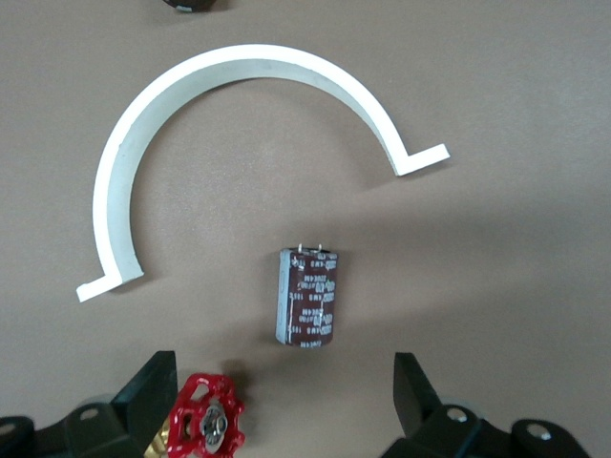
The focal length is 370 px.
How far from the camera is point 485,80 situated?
0.20 m

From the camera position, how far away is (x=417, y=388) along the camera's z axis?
11.9cm

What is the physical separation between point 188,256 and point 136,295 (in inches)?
1.52

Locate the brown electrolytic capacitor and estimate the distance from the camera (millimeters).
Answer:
(308,295), 177 millimeters

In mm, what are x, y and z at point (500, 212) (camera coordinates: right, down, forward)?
(104, -11, 198)

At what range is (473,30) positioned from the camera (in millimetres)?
194

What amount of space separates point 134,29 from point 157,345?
7.01 inches

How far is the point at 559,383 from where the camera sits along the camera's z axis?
0.661 ft

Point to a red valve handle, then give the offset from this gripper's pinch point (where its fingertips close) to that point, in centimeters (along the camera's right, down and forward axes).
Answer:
(205,425), offset (-3.9, 3.0, 1.1)

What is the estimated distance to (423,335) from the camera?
0.20 m

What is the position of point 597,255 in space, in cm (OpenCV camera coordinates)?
(15.5, 1.2, 19.7)

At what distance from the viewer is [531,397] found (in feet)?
0.67

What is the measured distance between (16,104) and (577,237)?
0.32 m

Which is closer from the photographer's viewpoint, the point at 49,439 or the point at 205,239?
the point at 49,439

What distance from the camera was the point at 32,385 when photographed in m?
0.22

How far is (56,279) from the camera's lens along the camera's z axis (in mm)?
212

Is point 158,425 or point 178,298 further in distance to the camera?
point 178,298

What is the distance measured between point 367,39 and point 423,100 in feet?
0.15
